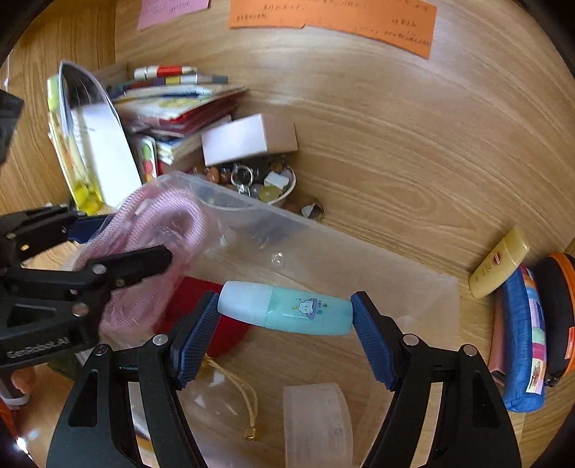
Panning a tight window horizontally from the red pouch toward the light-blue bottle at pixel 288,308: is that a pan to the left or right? right
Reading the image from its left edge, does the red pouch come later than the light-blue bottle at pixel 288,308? no
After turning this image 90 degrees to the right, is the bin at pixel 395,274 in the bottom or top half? bottom
